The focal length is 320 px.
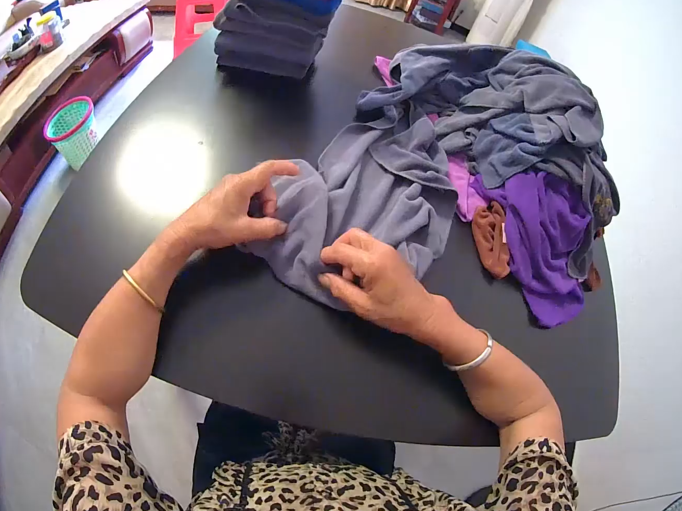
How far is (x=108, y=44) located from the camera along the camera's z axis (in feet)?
3.50

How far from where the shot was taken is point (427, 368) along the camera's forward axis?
338 millimetres

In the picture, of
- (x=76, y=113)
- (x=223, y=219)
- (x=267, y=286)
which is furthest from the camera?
(x=76, y=113)

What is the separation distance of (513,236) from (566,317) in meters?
0.17

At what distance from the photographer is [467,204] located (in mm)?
459

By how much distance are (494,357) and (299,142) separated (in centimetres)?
65.0

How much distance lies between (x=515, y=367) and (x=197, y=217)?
35.6 cm

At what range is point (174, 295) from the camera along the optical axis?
1.082ft

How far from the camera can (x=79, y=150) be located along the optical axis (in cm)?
96.3

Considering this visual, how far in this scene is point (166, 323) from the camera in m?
0.32

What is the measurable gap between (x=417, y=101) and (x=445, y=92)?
0.06 metres

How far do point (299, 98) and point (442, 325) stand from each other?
0.59 m

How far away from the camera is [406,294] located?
29.4 centimetres

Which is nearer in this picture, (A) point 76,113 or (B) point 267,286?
(B) point 267,286

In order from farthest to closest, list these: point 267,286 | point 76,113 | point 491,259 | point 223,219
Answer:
1. point 76,113
2. point 491,259
3. point 267,286
4. point 223,219

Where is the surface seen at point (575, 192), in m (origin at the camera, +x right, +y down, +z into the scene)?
(0.361, -0.096, 0.386)

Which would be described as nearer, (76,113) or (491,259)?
(491,259)

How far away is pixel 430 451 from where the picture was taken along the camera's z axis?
882mm

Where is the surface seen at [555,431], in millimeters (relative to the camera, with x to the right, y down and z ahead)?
(234, 192, 250)

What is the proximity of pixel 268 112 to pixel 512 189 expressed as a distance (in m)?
0.54

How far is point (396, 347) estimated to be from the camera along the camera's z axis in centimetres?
34.7

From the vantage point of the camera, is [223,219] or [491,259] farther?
[491,259]

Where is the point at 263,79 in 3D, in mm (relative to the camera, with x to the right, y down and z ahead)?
(-167, -384, 605)
